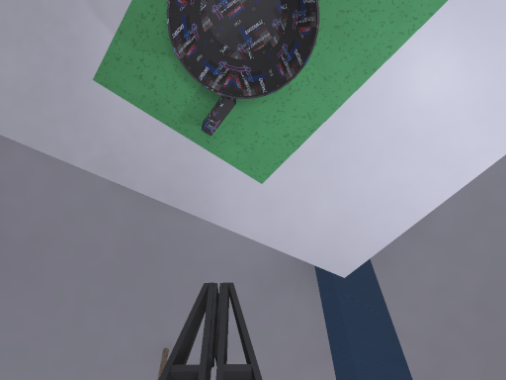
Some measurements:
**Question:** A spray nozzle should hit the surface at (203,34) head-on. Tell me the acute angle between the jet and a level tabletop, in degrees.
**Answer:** 34°.

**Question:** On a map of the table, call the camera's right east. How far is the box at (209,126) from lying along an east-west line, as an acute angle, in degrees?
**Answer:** 53°.

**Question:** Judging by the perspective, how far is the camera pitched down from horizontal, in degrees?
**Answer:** 50°.

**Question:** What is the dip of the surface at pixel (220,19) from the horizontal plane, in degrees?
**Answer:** 0°.

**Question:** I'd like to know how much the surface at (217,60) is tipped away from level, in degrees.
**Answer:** 58°.

